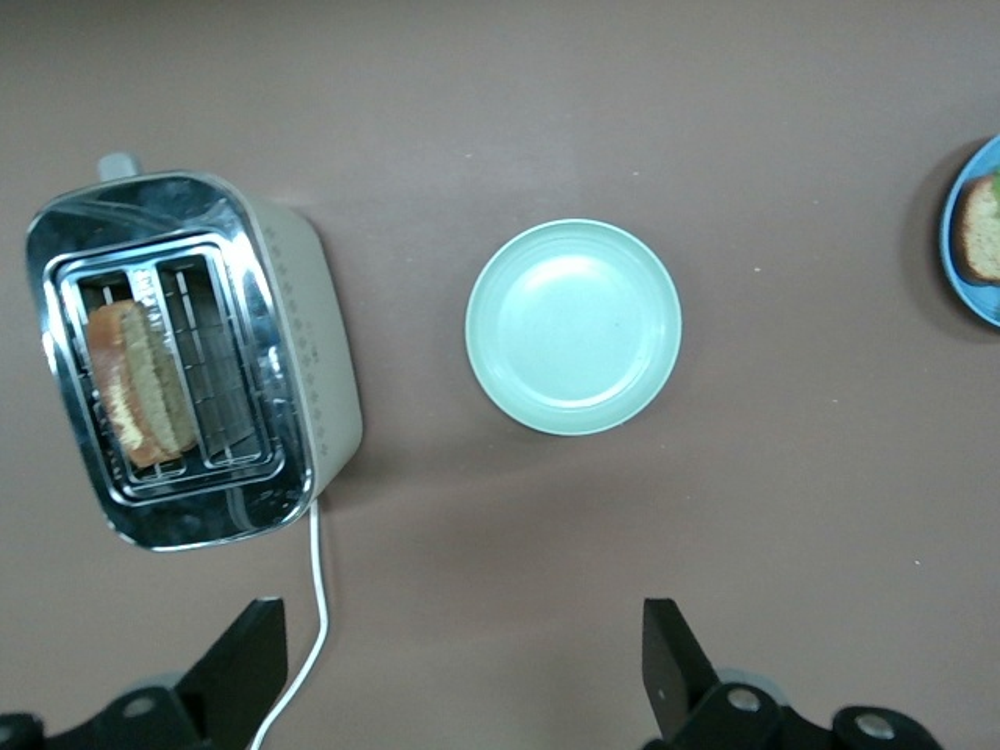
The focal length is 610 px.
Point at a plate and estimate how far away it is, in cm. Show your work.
Position in the image: (574, 305)
Opposite edges: (573, 219), (573, 435)
Apparent size = 435 - 219 = 216 px
Real size: about 20.0 cm
Depth = focal length * real size / apparent size = 610 * 20.0 / 216 = 56.5 cm
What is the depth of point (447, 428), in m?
0.593
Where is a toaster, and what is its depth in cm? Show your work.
Position in the image: (227, 272)
Opposite edges: (141, 174), (260, 531)
Apparent size = sqrt((260 - 141)^2 + (531 - 174)^2) = 376 px
Real size: about 24.5 cm
Depth = focal length * real size / apparent size = 610 * 24.5 / 376 = 39.7 cm
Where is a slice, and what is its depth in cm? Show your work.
Position in the image: (136, 378)
Opposite edges: (111, 303), (163, 459)
Apparent size = sqrt((163 - 111)^2 + (459 - 303)^2) = 164 px
Real size: about 10.0 cm
Depth = focal length * real size / apparent size = 610 * 10.0 / 164 = 37.2 cm
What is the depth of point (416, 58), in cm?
54.5
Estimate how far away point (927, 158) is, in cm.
56.9
